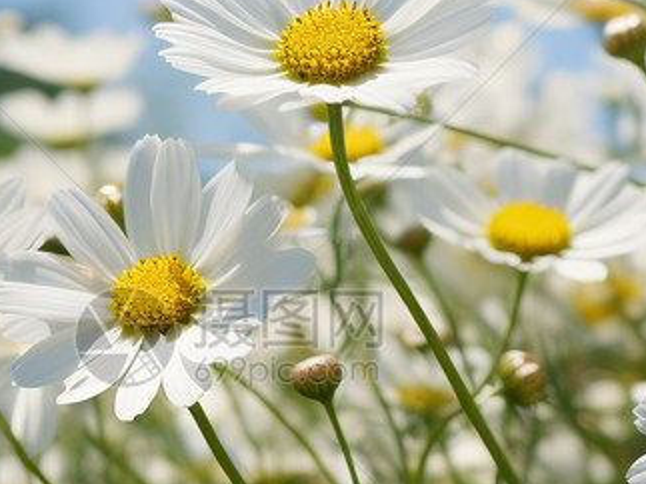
Tell me if the yellow disc floret at (333, 45) is beyond 20 cm from the camera.
A) Yes B) No
=> A
Camera-to-green stem at (431, 333) range?
A) 9 cm B) 5 cm C) 30 cm D) 16 cm
=> C
Does pixel (169, 293) lie beyond 70 cm of the camera?
A) No B) Yes
=> A
Determine whether pixel (213, 239) is located at a distance greater than 13 cm from the camera.
A) No B) Yes
=> B
What depth would a depth sensor at the camera report for pixel (255, 45)?
A) 310 cm B) 70 cm C) 147 cm D) 33 cm
=> D
What's the depth to pixel (101, 305)?
A) 7 cm B) 15 cm C) 68 cm D) 32 cm
=> D
